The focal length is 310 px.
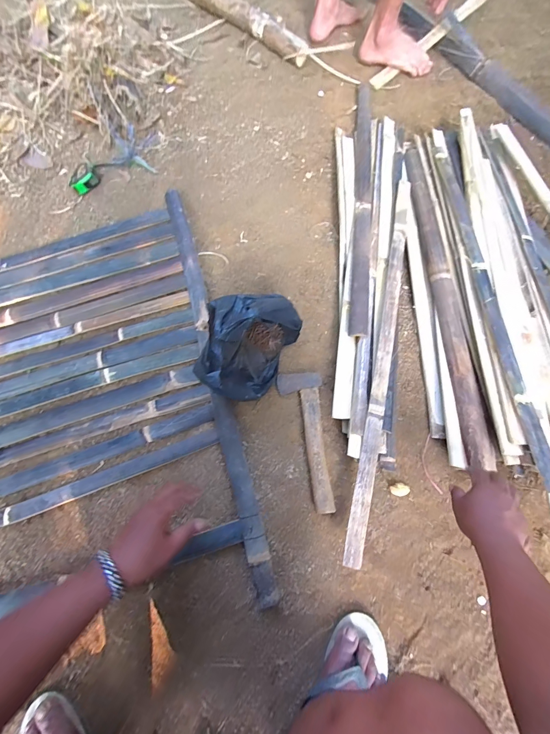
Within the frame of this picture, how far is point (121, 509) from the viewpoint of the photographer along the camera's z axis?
0.612m

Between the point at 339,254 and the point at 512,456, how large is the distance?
21.72 inches

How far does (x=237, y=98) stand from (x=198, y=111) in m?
0.133

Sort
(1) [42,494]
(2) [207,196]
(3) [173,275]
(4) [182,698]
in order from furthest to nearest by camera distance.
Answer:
1. (2) [207,196]
2. (3) [173,275]
3. (1) [42,494]
4. (4) [182,698]

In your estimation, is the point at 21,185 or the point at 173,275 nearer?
the point at 173,275

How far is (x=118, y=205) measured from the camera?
2.820ft

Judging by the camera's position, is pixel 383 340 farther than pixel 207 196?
No

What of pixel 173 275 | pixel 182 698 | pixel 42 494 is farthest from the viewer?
pixel 173 275

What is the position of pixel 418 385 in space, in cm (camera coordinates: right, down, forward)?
(31.0, 3.9, 67.3)

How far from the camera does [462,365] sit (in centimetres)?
64.2

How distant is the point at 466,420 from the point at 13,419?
0.942 m

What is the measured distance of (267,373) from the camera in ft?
2.103

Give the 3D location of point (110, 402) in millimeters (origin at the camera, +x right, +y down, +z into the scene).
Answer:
(-352, 75, 668)

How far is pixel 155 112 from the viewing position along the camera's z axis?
938mm

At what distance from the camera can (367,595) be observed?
0.554 metres

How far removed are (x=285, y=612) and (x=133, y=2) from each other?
6.251 feet

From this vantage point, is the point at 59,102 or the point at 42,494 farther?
the point at 59,102

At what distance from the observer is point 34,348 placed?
0.717 meters

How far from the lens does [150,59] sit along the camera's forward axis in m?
0.991

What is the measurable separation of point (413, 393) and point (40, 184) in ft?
3.755

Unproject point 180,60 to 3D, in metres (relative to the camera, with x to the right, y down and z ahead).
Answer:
(-0.310, -1.010, 1.027)

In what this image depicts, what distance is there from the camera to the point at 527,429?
0.551m

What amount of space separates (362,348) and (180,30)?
129.7 cm
